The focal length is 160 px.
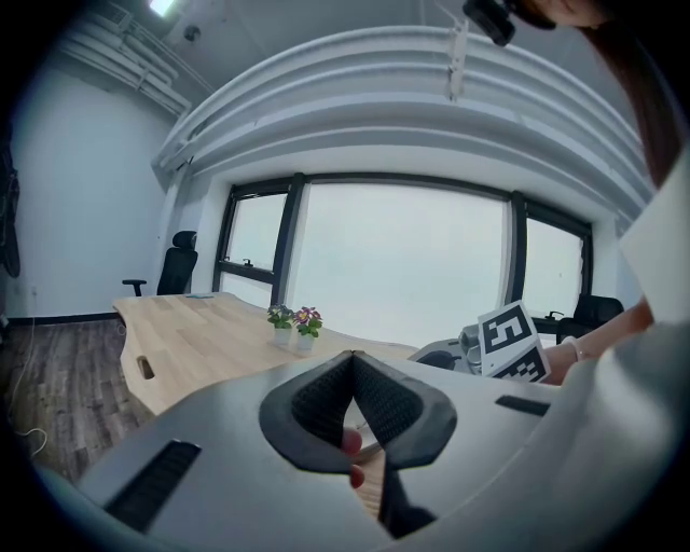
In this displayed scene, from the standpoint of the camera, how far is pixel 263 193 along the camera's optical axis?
4.358 ft

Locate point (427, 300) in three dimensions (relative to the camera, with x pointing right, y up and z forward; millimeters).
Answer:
(516, -169, 987)

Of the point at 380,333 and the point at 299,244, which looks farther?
the point at 299,244

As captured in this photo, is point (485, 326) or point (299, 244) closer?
point (485, 326)

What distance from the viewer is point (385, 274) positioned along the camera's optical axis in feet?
3.504

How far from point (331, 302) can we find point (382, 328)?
405 mm

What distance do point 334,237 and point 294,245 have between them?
34.0 centimetres

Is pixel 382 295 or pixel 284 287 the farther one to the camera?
pixel 284 287

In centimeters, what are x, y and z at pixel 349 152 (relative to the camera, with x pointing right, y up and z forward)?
(1.2, 75.2, 86.7)

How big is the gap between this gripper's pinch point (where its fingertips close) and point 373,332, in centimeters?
104.7

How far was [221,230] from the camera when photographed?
1.450 m

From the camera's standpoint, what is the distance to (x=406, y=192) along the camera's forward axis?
103.5 centimetres

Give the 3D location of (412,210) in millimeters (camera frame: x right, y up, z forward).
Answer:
(439, 433, 1025)

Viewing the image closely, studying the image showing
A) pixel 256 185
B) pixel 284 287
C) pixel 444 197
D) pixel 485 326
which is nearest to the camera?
pixel 485 326

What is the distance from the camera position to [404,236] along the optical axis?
3.398ft

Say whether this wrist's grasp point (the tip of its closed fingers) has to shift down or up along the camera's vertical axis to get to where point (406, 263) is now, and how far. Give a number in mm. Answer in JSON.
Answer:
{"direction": "up", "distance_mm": 123}

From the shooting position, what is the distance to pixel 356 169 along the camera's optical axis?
3.468 feet

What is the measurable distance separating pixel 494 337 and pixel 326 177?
1.363 meters

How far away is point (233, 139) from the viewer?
0.993 meters

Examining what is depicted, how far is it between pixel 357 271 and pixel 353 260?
0.082 meters

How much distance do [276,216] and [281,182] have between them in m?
0.304

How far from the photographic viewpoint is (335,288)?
117.0 centimetres

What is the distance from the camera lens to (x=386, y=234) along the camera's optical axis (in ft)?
3.516

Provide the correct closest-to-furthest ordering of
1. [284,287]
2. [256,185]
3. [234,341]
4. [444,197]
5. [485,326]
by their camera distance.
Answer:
[485,326] → [234,341] → [444,197] → [284,287] → [256,185]

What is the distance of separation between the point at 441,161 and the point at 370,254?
29.24 inches

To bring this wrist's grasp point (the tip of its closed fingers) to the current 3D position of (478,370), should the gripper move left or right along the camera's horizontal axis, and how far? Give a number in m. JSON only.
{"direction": "right", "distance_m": 0.145}

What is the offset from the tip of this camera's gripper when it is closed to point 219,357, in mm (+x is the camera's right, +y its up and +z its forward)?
(-386, -192, 265)
